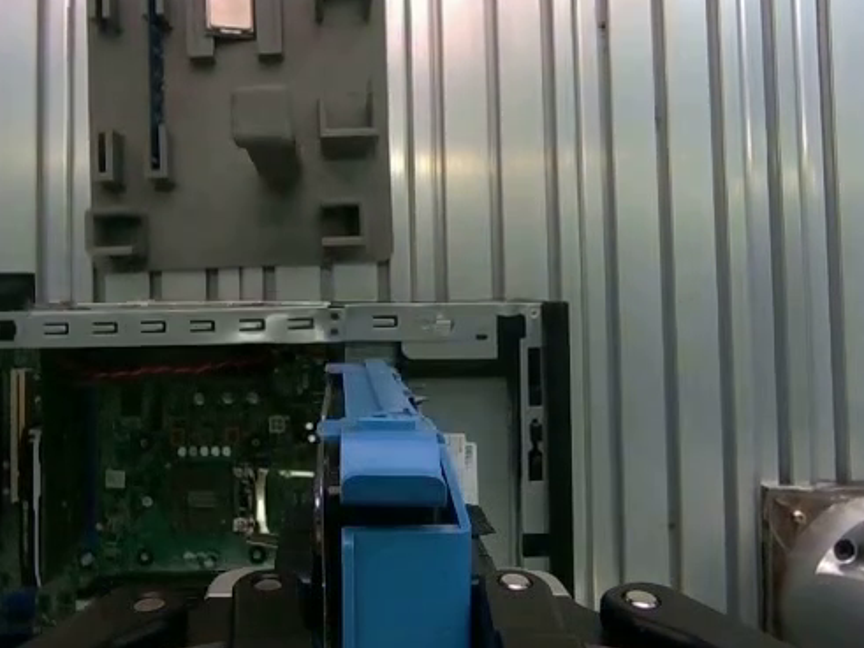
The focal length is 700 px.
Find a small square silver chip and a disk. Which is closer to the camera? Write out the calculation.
Small square silver chip: at (231, 9), depth ≈ 47.8 cm
Disk: at (391, 543), depth ≈ 11.6 cm
Compare the depths: 11.6 < 47.8
Closer to the camera: disk
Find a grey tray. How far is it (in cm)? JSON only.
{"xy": [238, 113], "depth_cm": 34.4}
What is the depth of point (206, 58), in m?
0.479
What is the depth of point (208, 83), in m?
0.484
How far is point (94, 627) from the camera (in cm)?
10.1
